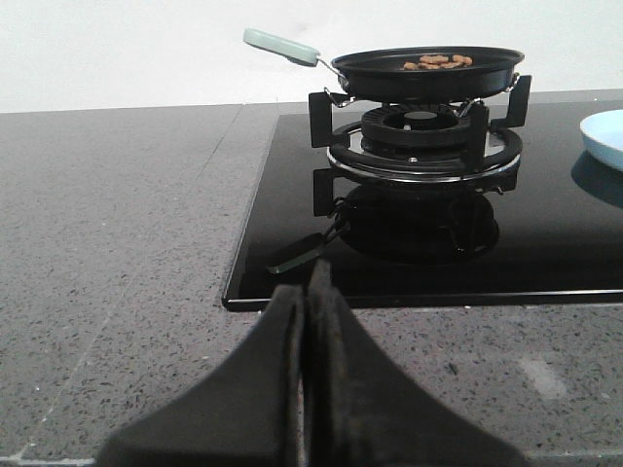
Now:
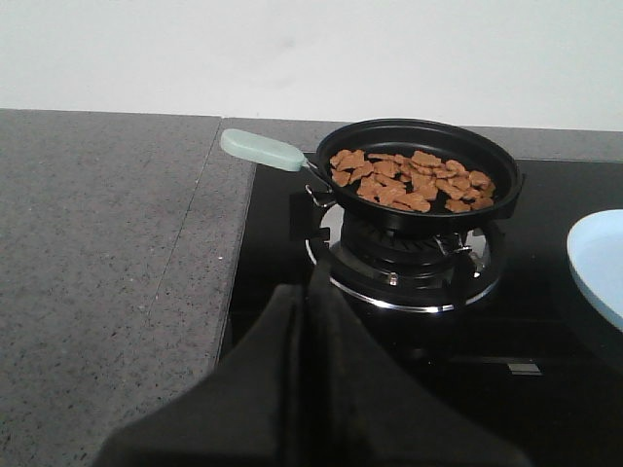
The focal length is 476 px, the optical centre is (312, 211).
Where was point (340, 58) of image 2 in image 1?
[348, 37]
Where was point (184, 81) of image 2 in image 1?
[208, 71]
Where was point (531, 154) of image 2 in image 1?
[539, 103]
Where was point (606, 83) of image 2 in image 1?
[601, 40]
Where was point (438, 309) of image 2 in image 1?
[459, 179]
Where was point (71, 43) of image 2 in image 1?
[108, 43]
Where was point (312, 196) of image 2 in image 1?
[331, 97]
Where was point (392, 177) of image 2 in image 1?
hidden
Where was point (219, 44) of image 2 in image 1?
[238, 33]
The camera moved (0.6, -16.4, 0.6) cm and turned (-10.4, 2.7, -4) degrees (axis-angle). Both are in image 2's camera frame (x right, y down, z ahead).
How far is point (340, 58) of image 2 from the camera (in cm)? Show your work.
Same point in image 1: (348, 37)
Lens distortion: small
Corrected for the turn = (348, 37) rotated by (10.4, -2.7, 4) degrees = (344, -66)
Shift in y = -66 - 58 = -124 px
Pixels from centre = -66 - 211 = -277 px
Depth = (focal length * move down - pixels from centre * move ahead) / shift = (476 * (-16.4) - (-277) * 0.6) / (-124) = (-7806.4 - (-166.2)) / (-124) = -7640.2 / (-124) = 61.6 cm
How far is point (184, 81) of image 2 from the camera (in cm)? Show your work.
Same point in image 1: (208, 71)
Lens distortion: small
Corrected for the turn = (208, 71) rotated by (10.4, -2.7, 4) degrees = (189, -40)
Shift in y = -40 - 81 = -121 px
Pixels from centre = -40 - 211 = -251 px
Depth = (focal length * move down - pixels from centre * move ahead) / shift = (476 * (-16.4) - (-251) * 0.6) / (-121) = (-7806.4 - (-150.6)) / (-121) = -7655.8 / (-121) = 63.3 cm
